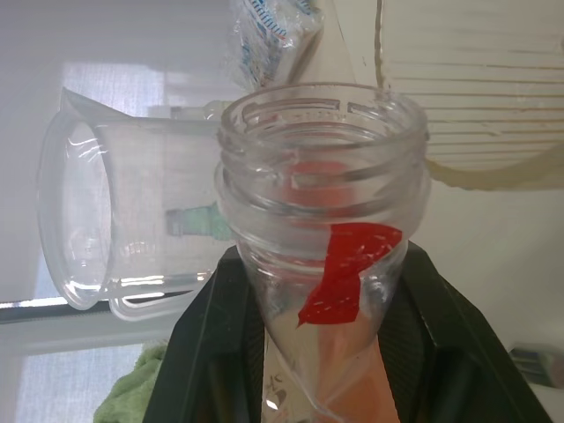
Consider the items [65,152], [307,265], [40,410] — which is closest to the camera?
[307,265]

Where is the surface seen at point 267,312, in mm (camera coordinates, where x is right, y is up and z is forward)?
(-3, -20, 69)

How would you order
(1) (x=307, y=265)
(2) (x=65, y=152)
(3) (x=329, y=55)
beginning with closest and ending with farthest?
(1) (x=307, y=265), (2) (x=65, y=152), (3) (x=329, y=55)

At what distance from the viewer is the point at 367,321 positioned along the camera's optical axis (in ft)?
0.222

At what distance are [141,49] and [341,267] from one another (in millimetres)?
920

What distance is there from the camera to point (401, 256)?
0.067 metres

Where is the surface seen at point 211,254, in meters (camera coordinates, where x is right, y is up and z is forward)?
(-0.058, -0.036, 0.290)

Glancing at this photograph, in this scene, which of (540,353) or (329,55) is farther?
(329,55)

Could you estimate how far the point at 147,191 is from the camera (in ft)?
0.901

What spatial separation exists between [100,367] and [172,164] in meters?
0.564

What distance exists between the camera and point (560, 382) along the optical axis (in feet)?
0.428

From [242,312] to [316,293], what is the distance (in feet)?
0.045

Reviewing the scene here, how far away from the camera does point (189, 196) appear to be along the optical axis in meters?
0.279

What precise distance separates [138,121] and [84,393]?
593 mm

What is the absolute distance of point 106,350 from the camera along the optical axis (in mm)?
668

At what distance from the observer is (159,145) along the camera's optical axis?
292 millimetres

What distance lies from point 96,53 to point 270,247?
36.58 inches

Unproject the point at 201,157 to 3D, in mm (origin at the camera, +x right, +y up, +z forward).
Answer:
(-67, 45, 292)

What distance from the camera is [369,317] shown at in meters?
0.068

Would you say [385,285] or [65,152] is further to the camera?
[65,152]

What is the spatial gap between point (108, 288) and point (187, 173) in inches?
4.60

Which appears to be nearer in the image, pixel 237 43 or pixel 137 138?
pixel 137 138

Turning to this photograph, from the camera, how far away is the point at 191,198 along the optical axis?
0.916ft
